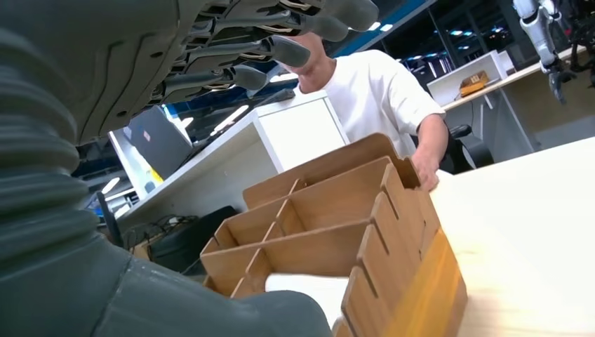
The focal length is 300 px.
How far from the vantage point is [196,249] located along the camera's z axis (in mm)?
756
